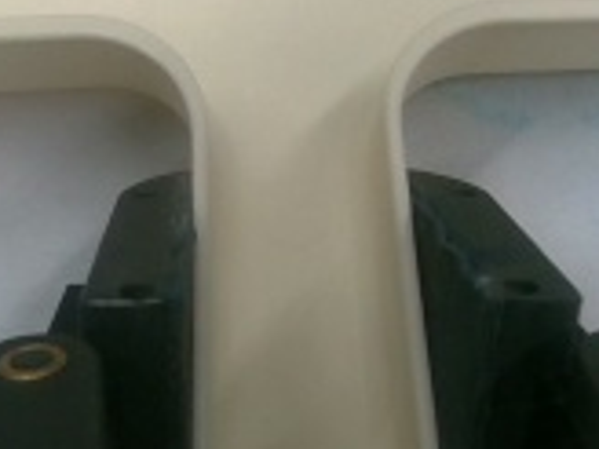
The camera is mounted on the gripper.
Seen from the camera, of pixel 436,5 and pixel 436,319 the further one is pixel 436,5.
The distance from pixel 575,78 to pixel 480,370 is 7.0 centimetres.
Judging by eye, pixel 308,315 is 9.8 centimetres from the camera.
distance from pixel 436,319 to pixel 469,344 is roughly 0.9 centimetres
Pixel 308,315 and pixel 67,217 are 4.3 centimetres apart.
The z-distance from the camera to pixel 469,344 is 7.3 centimetres.
From the lens, pixel 575,78 is about 12.5 centimetres away.
